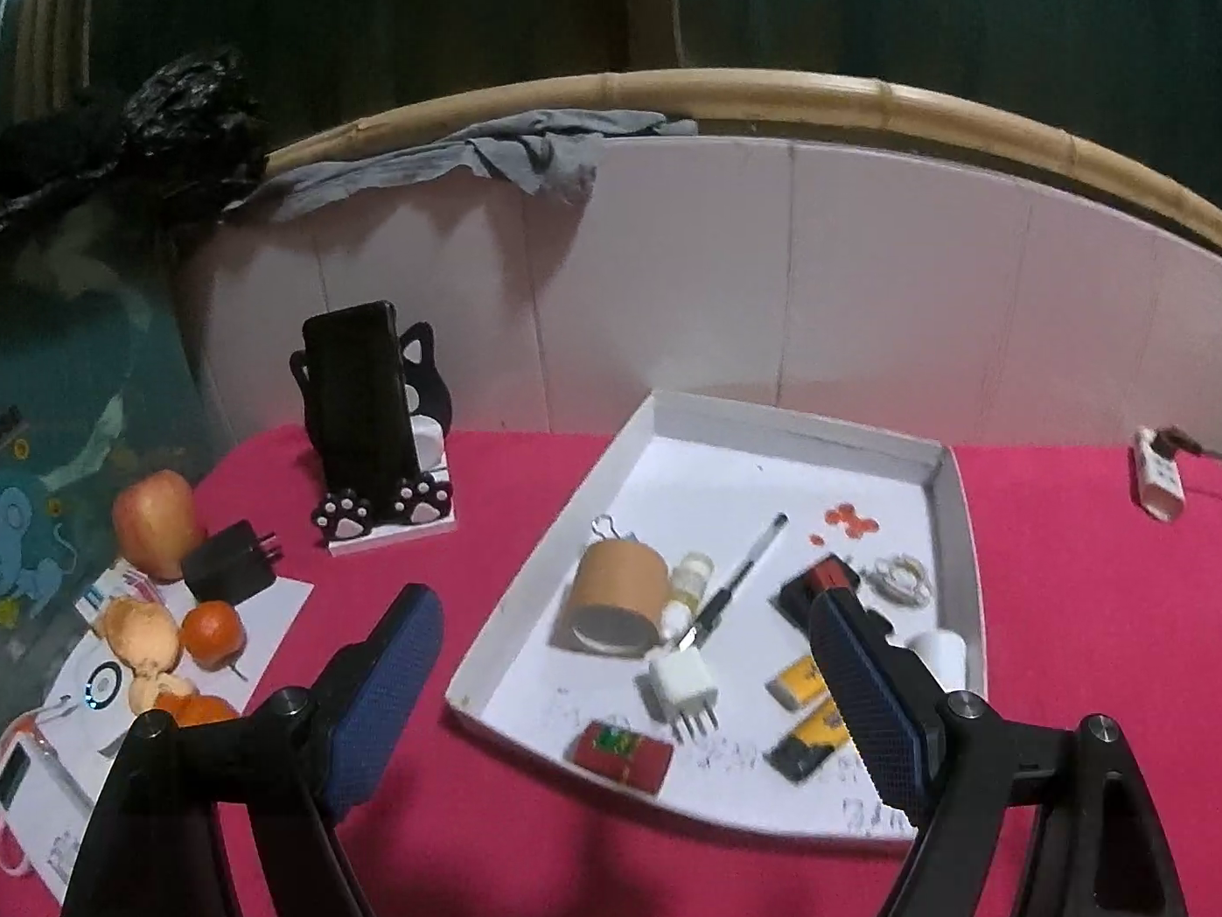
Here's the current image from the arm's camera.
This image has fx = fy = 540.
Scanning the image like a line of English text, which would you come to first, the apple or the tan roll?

the apple

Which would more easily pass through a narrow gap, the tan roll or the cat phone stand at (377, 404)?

the tan roll

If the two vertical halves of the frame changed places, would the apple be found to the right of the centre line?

yes

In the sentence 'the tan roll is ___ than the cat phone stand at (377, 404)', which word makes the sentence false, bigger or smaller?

bigger

